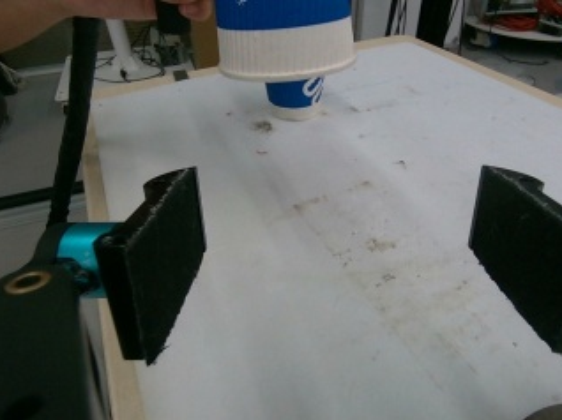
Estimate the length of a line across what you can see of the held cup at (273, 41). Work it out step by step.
True size ≈ 7.1 cm
Edge pixels: (218, 41), (352, 41)
Size in the image = 352 − 218 = 134 px
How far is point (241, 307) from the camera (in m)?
0.242
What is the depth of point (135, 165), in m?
0.369
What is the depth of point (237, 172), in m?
0.357
